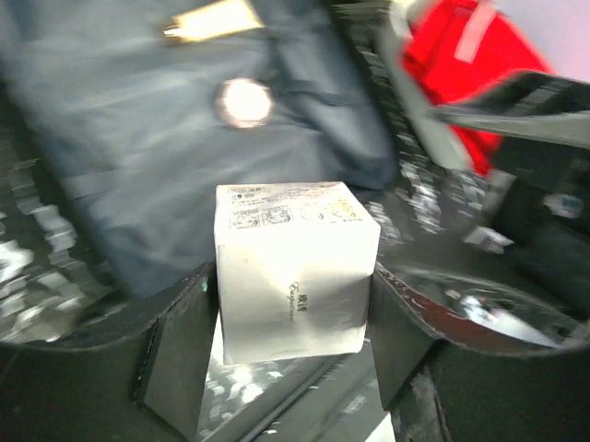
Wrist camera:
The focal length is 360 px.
<question>In three-dimensional space, how far apart are the small white box located at (295, 267) and pixel (546, 195)?</question>
<answer>191 mm</answer>
<question>Now determine: pixel (481, 389) or the small white box located at (295, 267), which is farther from the camera?</question>
<answer>the small white box located at (295, 267)</answer>
<question>Quick one: depth of pixel (546, 195)?</question>
<answer>224 mm</answer>
<question>Is pixel (528, 310) further back in the scene than pixel (23, 361)? True or false?</question>
<answer>true</answer>
<question>If I'm looking through this camera, how far away is pixel (521, 175)?</question>
<answer>226 mm</answer>
<question>How far is pixel (57, 72) from where the picture was taken?</question>
<answer>413 mm</answer>
